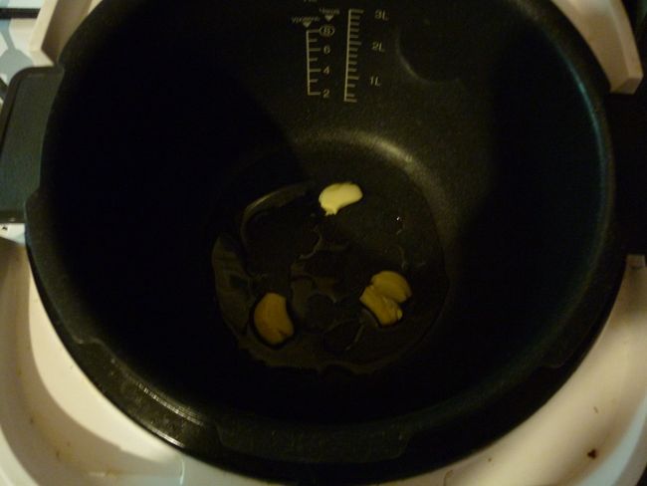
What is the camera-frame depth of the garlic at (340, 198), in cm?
39.3
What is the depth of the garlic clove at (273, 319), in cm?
36.7
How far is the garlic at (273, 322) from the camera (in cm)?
36.7
